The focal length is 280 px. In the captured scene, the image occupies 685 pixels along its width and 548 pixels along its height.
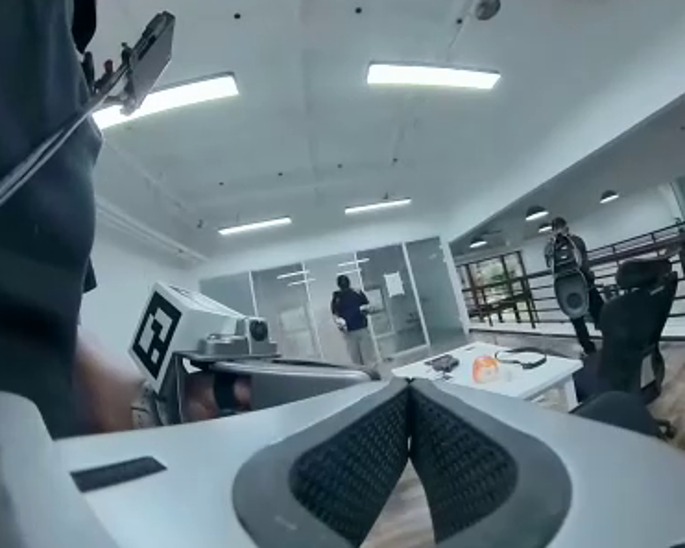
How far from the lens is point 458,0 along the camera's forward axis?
1.649 m

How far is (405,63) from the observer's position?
1.664m

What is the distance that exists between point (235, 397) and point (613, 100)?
3419 millimetres

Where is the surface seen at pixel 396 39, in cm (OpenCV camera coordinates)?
(41.2, -229.1, 213.7)

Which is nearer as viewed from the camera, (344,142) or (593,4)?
(593,4)

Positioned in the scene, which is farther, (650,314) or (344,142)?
(344,142)

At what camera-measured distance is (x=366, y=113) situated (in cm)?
323.3

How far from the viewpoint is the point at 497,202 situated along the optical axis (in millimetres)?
3853

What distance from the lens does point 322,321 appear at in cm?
532.0

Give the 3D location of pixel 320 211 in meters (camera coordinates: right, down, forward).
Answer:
(-0.465, -1.237, 5.522)

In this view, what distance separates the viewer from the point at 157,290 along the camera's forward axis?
8.45 inches

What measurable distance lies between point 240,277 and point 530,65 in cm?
582.7

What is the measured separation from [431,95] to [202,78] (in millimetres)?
2626

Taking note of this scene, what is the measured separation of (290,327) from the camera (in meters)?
5.316

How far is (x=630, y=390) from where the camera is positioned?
83.2cm

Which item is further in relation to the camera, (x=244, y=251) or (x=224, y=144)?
(x=244, y=251)

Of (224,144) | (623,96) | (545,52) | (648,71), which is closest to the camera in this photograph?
(648,71)

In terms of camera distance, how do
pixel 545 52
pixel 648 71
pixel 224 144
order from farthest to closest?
pixel 224 144 > pixel 545 52 > pixel 648 71

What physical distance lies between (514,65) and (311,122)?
266.9cm

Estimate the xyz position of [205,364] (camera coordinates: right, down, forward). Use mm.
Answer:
(-93, 61, 186)

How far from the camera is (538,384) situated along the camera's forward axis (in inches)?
31.65

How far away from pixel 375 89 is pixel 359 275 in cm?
337.2

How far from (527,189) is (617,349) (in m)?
3.056
